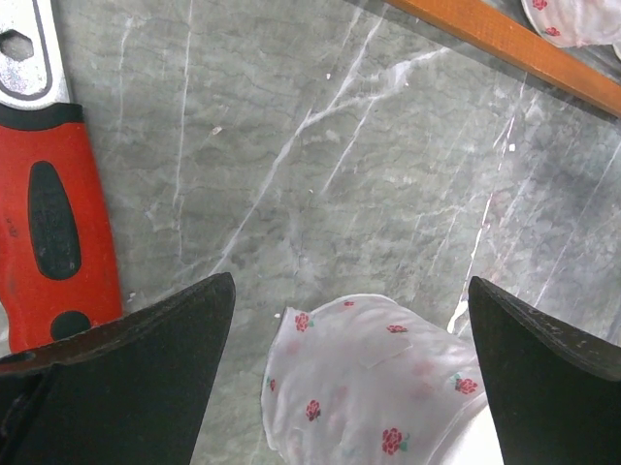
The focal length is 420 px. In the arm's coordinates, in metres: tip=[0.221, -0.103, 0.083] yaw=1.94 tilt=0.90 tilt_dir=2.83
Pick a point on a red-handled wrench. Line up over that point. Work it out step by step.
Red-handled wrench: at (43, 201)
Spot straight below the gripper: (259, 241)
Error right in the image ≈ -0.083 m
Error up in the image ≈ 0.030 m
Image right, in the arm's axes = (cos(yaw), sin(yaw)) = (cos(1.94), sin(1.94)) = (-0.361, 0.933)
Image up, in the arm's axes = (-sin(yaw), cos(yaw)) = (-0.933, -0.361)
Move = error right · image right + error up · image up = -0.083 · (-0.361, 0.933) + 0.030 · (-0.933, -0.361) = (0.002, -0.088) m
New position = tip + move = (0.221, -0.103) + (0.002, -0.088) = (0.223, -0.191) m
Distance to move = √(0.002² + (-0.088)²) = 0.088 m
Lined up before the move (within 0.02 m)? 0.088 ≥ 0.02, so no
